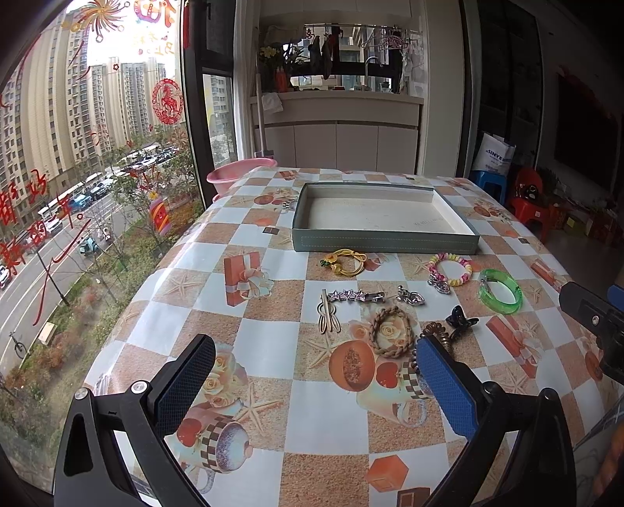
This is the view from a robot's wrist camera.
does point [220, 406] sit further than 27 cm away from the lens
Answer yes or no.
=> No.
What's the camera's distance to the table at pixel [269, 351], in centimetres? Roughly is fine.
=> The table at pixel [269, 351] sits about 22 cm away.
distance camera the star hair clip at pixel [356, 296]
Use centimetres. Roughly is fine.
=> Around 26 cm.
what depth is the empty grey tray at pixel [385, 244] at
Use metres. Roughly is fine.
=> Its depth is about 0.33 m.
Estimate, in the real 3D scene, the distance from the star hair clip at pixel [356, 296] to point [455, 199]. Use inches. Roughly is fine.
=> About 17 in apart.
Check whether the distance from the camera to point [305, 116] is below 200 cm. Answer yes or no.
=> Yes.
